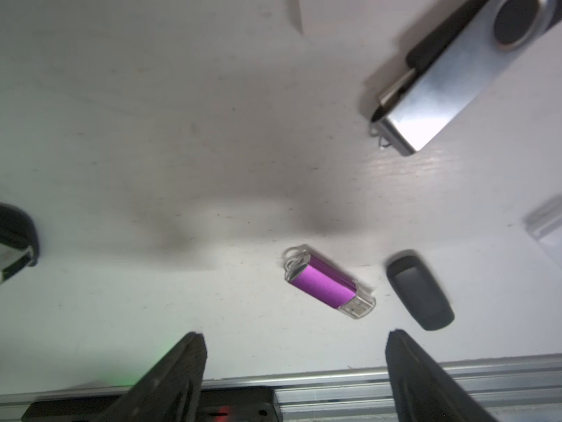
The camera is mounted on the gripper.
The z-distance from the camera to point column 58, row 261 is 12.2 centimeters.
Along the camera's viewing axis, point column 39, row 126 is 8.7 centimeters out.
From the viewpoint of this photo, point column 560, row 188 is 8.5 centimeters away.
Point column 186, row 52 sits 7.2 centimeters from the camera.
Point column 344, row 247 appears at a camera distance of 10.8 centimeters.
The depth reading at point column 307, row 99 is 7.6 centimeters.
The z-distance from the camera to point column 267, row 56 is 7.0 centimeters.
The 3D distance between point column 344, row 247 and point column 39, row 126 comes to 12.2 centimeters.
